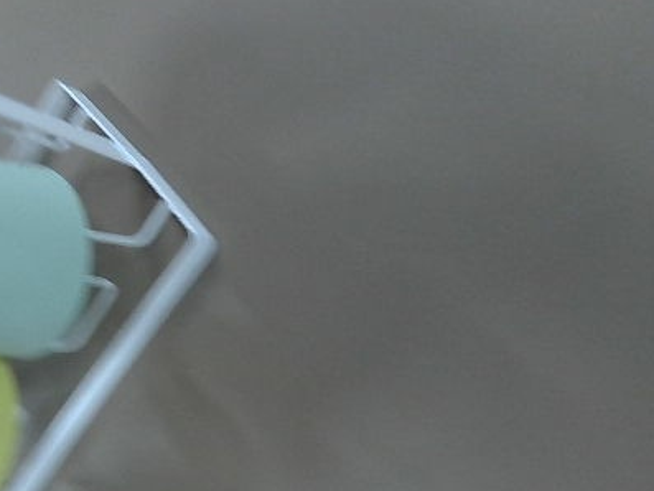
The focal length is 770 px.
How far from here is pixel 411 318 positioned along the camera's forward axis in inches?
12.86

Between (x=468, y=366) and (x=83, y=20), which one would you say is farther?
(x=83, y=20)

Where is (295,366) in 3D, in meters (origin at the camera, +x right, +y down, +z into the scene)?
(-0.015, 0.056, 0.354)

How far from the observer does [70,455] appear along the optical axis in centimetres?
42.7

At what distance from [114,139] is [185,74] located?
2.35 inches

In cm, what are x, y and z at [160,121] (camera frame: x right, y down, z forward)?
(-9.4, -7.0, 43.3)

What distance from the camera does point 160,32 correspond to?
1.457ft

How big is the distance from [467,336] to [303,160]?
0.119 metres

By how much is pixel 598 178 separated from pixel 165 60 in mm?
253

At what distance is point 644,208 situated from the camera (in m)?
0.284

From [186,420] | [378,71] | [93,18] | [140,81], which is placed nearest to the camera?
[378,71]

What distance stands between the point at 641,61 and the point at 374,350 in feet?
0.494

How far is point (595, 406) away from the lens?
0.281 meters

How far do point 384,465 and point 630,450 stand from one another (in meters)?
0.097

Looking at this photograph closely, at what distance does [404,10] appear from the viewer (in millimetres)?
354

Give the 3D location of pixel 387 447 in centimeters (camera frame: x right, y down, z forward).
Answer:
(2.6, 8.6, 32.2)

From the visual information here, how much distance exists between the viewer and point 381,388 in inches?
12.95

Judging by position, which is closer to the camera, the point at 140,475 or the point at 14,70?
the point at 140,475

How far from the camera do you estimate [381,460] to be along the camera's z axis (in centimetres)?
32.3

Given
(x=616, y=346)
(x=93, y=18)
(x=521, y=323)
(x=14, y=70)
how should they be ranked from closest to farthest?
(x=616, y=346), (x=521, y=323), (x=93, y=18), (x=14, y=70)

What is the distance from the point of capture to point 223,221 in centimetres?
39.4

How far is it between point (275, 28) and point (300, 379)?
177mm

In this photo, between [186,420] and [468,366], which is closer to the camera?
[468,366]
